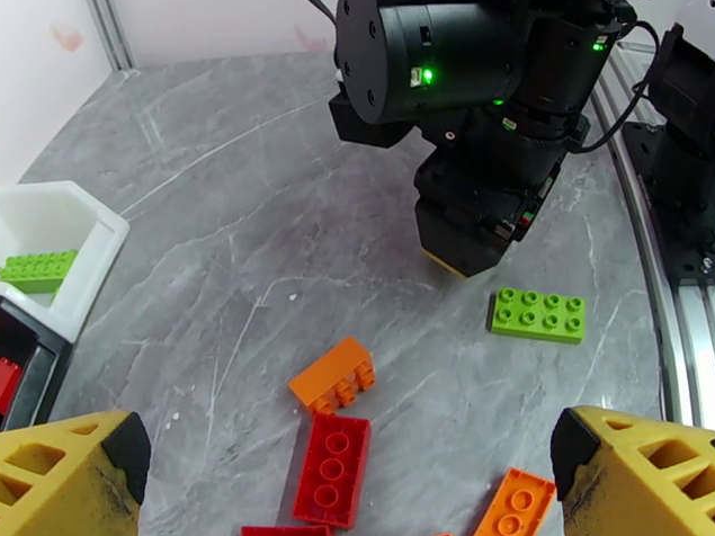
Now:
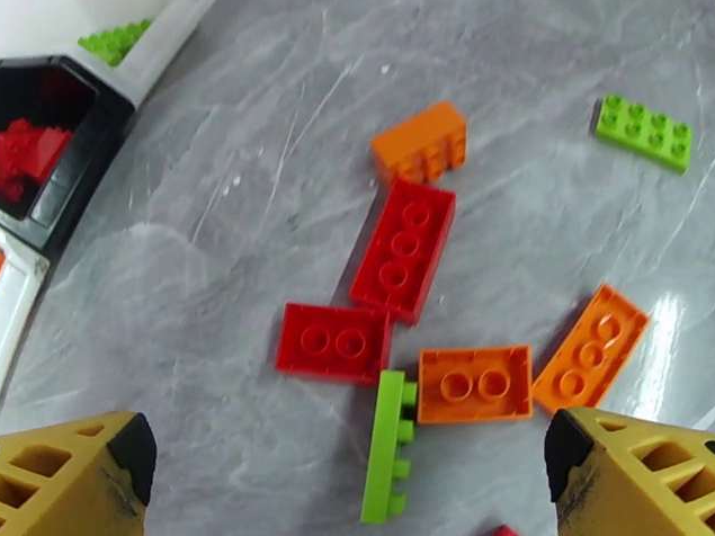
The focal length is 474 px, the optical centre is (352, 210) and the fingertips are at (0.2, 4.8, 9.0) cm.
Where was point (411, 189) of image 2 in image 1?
[330, 421]
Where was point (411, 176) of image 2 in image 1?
[328, 408]
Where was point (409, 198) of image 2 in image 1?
[329, 429]
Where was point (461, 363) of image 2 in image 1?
out of view
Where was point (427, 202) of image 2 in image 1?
[345, 430]
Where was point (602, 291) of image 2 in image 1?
[511, 472]
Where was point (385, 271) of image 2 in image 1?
[319, 493]
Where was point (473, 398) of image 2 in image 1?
out of view
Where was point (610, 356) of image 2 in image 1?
[526, 521]
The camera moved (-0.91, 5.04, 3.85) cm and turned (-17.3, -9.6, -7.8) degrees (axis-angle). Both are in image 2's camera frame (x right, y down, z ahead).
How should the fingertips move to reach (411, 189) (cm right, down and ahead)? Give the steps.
Same point in image 1: (330, 421)
Lens distortion: too large to triangulate
Depth by eye: about 22.9 cm
Right of the camera = (x - centre x) * depth / focal length = (411 - 352) * 22.9 / 474 = 2.9 cm
Down from the camera = (y - centre y) * depth / focal length = (189 - 210) * 22.9 / 474 = -1.0 cm
Offset = (right, down, depth) - fingertips = (2.9, -1.0, 22.9) - (0.2, 4.8, 9.0) = (2.7, -5.8, 13.9) cm
If I closed now, would that point be between the fingertips? no
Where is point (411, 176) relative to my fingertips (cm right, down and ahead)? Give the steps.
Same point in image 1: (328, 408)
Lens distortion: too large to triangulate
Depth by eye: about 23.8 cm
Right of the camera = (x - centre x) * depth / focal length = (411 - 352) * 23.8 / 474 = 3.0 cm
Down from the camera = (y - centre y) * depth / focal length = (176 - 210) * 23.8 / 474 = -1.7 cm
Offset = (right, down, depth) - fingertips = (3.0, -1.7, 23.8) - (0.2, 4.8, 9.0) = (2.8, -6.5, 14.8) cm
If I closed now, would that point be between the fingertips? no
